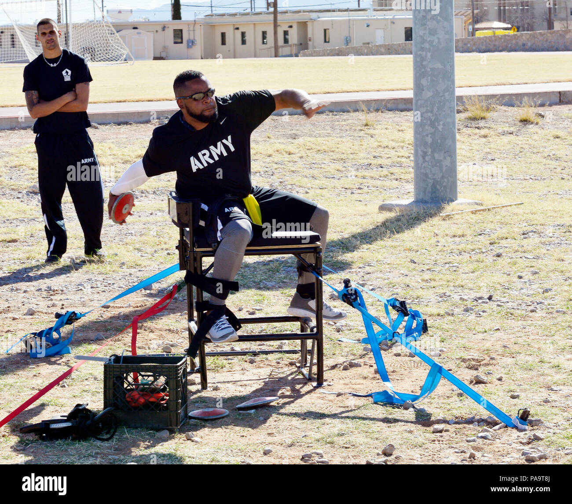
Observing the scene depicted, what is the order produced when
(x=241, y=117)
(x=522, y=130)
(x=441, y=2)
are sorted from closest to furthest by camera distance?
(x=241, y=117)
(x=441, y=2)
(x=522, y=130)

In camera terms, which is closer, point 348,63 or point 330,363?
point 330,363

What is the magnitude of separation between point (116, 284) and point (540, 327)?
3.68m

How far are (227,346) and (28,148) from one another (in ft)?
30.6

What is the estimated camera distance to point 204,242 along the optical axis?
4.36 m

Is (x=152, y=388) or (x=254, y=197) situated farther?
(x=254, y=197)

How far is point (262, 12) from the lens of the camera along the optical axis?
63.7m

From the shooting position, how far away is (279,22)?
60344 mm

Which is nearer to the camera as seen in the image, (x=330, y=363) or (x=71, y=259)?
(x=330, y=363)

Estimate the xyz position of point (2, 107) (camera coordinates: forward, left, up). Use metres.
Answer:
(17.27, 6.55, 3.35)

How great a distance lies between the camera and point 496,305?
582 centimetres

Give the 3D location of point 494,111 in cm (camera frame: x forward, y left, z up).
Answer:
(1639, -458, 308)

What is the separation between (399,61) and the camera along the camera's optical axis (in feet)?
110

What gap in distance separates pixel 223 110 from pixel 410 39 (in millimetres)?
63001

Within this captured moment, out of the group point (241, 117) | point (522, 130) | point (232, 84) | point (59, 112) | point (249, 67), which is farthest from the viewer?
point (249, 67)

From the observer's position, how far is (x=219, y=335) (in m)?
4.12

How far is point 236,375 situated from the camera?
4.65 m

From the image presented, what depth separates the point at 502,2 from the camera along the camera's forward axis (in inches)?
2670

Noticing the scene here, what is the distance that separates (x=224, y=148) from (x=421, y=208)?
5252 millimetres

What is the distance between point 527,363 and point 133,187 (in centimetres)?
268

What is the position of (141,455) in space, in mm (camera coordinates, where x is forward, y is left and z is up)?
(3418, 660, -932)

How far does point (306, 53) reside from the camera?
5094 centimetres

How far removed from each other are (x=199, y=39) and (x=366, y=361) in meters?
59.0
